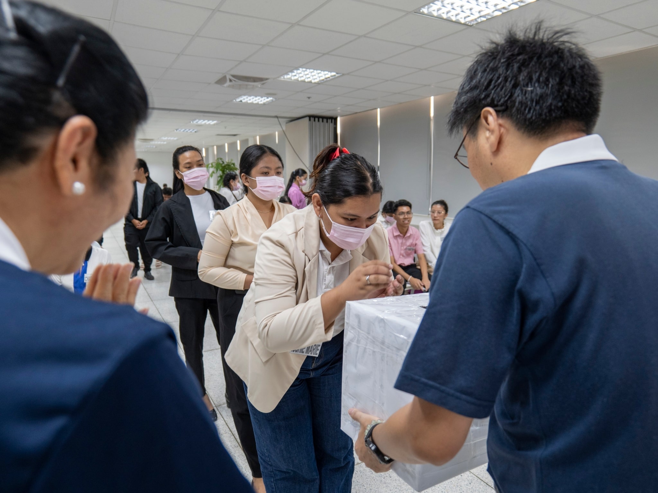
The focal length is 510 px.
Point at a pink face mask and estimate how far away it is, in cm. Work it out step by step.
Pixel: (347, 234)
Edges: (322, 227), (366, 239)
Apparent size = sqrt((366 - 322)**2 + (239 - 227)**2) = 46 px
Real size ~ 11.3 cm
Distance = focal length * real size / apparent size = 510 * 11.3 / 46 = 125.3 cm
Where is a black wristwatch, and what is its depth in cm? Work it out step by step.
Pixel: (373, 445)
Edges: (369, 424), (383, 463)
Apparent size = sqrt((383 - 369)**2 + (463 - 424)**2) = 41 px
Real size ~ 7.4 cm
Distance = focal length * real size / apparent size = 510 * 7.4 / 41 = 92.0 cm
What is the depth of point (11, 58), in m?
0.52
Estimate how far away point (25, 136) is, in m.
0.53
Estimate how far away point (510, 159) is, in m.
0.80
